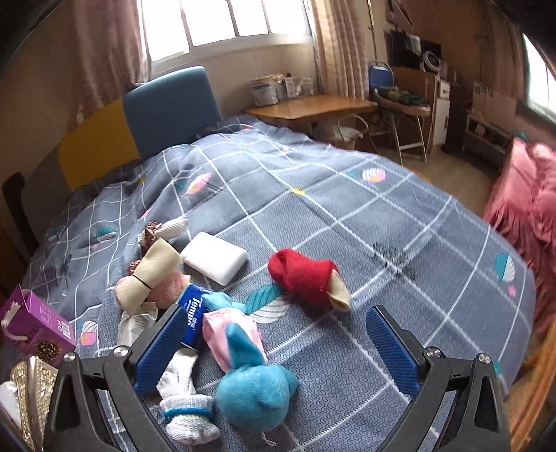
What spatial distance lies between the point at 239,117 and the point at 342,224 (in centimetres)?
80.2

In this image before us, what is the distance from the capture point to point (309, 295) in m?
0.212

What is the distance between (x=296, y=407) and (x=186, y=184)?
458 millimetres

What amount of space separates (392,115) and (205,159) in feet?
4.560

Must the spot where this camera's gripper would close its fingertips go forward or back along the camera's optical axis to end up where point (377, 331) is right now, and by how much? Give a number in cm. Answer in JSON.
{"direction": "back", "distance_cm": 3.5}

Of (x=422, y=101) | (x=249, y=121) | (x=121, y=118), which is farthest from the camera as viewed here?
(x=422, y=101)

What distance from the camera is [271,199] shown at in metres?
0.369

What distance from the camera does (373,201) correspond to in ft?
1.100

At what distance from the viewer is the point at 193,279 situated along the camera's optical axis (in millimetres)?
290

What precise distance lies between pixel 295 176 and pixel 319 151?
24.4 cm

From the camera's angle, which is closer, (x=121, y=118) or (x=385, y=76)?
(x=121, y=118)

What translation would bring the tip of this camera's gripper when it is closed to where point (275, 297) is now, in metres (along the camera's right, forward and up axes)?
(-0.002, 0.119, -0.028)

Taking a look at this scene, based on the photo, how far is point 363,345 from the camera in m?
0.188

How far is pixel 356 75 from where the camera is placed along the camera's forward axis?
0.959 metres

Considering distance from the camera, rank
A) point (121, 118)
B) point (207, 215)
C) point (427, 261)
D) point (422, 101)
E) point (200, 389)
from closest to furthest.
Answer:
point (200, 389), point (427, 261), point (207, 215), point (121, 118), point (422, 101)

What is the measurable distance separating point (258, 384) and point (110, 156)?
93.7cm

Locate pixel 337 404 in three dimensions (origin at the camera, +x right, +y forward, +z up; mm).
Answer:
(58, 151, -150)

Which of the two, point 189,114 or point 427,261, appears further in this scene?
point 189,114

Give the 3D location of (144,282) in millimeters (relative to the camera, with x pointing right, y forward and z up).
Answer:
(-162, 224, -48)

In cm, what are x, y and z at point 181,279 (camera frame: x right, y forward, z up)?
(-12.4, 25.9, -4.8)

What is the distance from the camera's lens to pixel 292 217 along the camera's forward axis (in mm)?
334

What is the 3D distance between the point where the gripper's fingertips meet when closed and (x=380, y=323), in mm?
63

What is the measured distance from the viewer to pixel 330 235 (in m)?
0.300

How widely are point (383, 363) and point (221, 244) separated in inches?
10.00

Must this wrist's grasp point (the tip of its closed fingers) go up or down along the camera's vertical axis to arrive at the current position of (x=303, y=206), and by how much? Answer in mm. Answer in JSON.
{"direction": "up", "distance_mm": 97}

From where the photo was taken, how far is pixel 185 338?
200 millimetres

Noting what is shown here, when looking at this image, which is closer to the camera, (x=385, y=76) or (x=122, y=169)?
(x=122, y=169)
